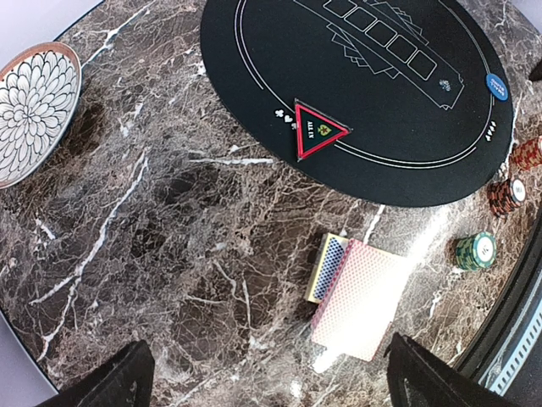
1. Which gripper side, right or left, should face away from the black disc for a sideways push, as the camera sees it?
[1] right [2] left
2
2. If I poke the black disc on its right side, will it slide toward the centre of the photo?
[1] yes [2] no
1
